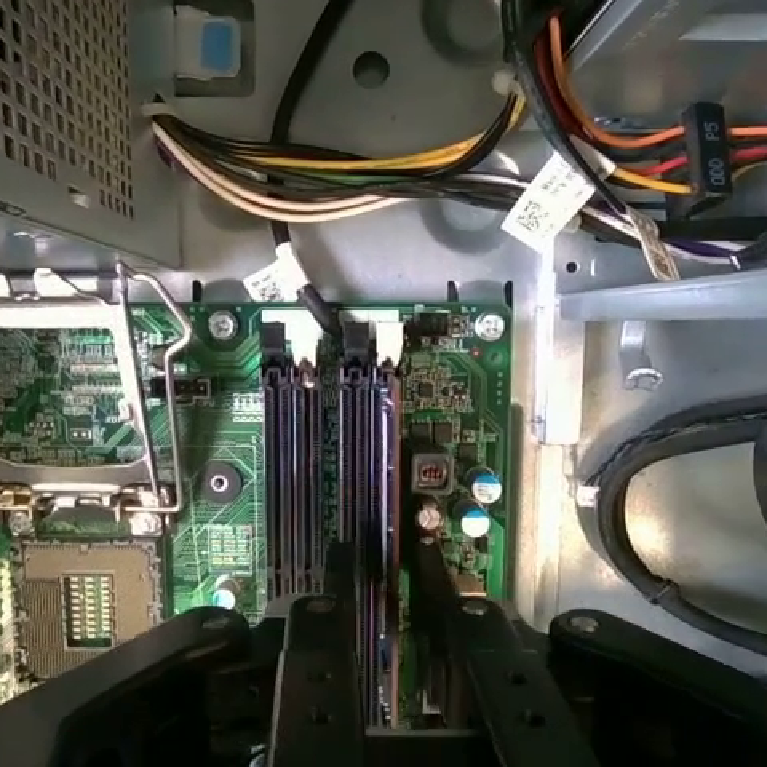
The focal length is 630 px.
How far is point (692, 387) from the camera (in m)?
0.18
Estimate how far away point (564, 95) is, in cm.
12.8
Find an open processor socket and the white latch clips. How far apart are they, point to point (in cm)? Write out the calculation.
Open processor socket: at (82, 598), depth ≈ 17.7 cm
White latch clips: at (385, 337), depth ≈ 15.5 cm
Gap in the image plane ≈ 11.0 cm
Depth gap = 17.7 - 15.5 = 2.2 cm
Straight-line distance = sqrt(gap in the image plane^2 + depth gap^2) = sqrt(11.0^2 + 2.2^2) = 11.2 cm
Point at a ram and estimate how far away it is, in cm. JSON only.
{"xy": [385, 478], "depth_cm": 16.2}
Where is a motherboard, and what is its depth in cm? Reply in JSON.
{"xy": [229, 432], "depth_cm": 17.3}
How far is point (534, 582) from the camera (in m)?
0.19
